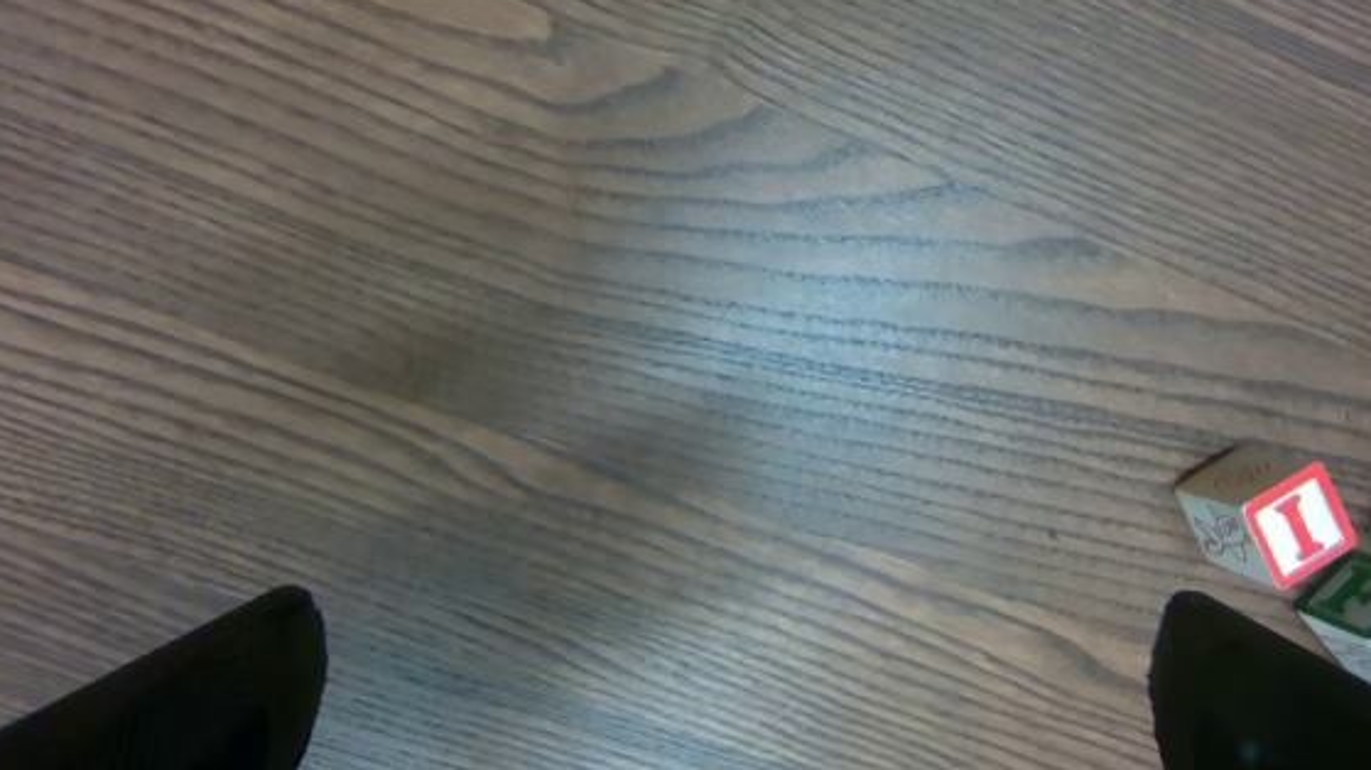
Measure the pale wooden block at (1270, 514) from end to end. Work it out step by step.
Actual size ≈ 4.3 cm
Edge pixels: (1202, 549), (1333, 483)
Size in pixels = √((1333 − 1202)² + (549 − 483)²) = 147 px
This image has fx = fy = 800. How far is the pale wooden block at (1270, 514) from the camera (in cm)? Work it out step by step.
Depth = focal length × actual size / size in pixels = 800 × 4.3 / 147 = 23.4 cm
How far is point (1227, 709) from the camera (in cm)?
7.5
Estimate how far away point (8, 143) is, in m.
0.220
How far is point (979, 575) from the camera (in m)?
0.258
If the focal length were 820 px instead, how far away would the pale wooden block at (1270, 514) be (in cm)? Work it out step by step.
Depth = focal length × actual size / size in pixels = 820 × 4.3 / 147 = 24.0 cm
